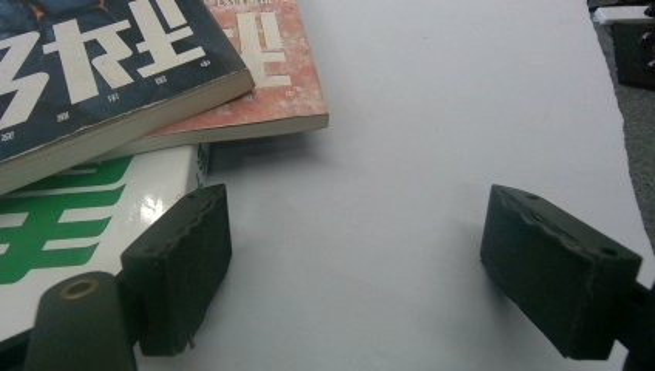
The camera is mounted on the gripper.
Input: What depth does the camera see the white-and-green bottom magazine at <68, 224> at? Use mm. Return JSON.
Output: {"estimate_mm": 89}
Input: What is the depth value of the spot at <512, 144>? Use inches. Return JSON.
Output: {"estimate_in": 4.9}
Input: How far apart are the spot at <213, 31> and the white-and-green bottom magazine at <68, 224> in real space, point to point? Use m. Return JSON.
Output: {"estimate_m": 0.071}
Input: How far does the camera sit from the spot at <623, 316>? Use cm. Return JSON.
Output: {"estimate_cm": 6.1}
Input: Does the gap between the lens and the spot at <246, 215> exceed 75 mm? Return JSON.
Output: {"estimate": true}
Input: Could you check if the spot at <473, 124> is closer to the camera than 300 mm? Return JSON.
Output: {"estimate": true}
